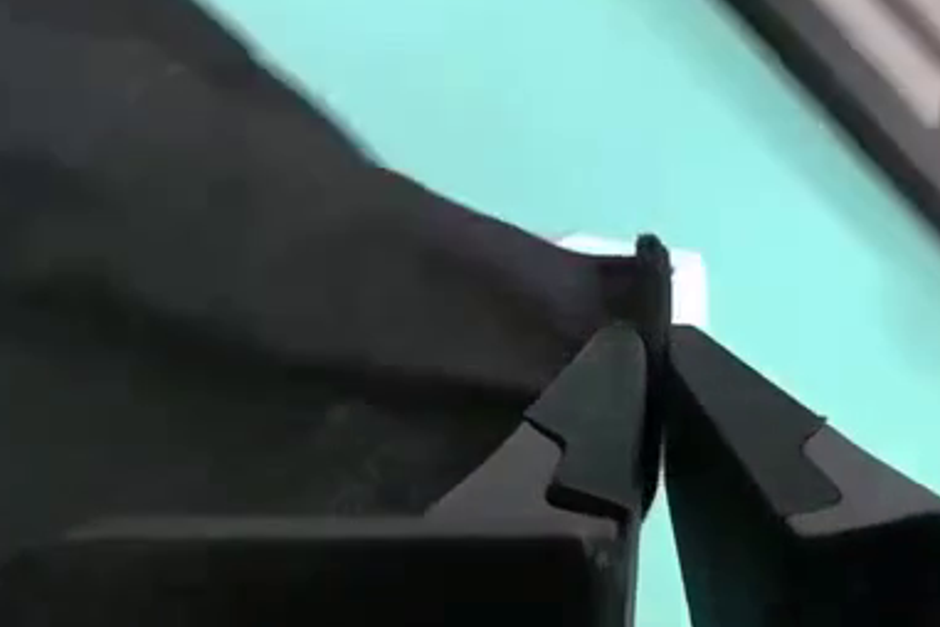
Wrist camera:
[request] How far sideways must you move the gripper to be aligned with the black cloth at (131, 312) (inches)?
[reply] 3.8 inches left.
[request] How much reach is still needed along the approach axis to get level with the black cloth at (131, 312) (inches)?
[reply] 1.7 inches.
